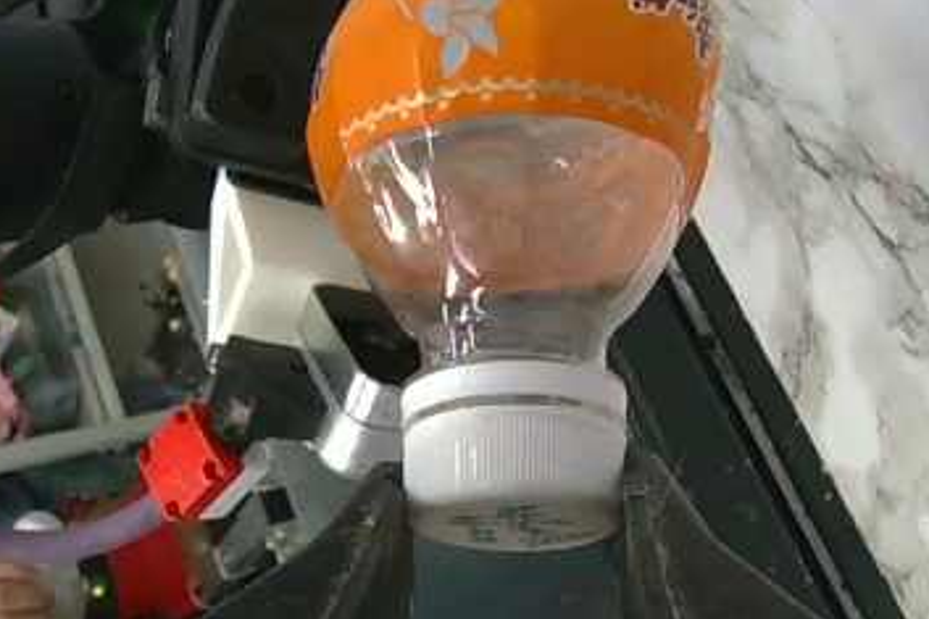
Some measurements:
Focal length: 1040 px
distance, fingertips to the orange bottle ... 6 centimetres
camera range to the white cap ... 12 centimetres
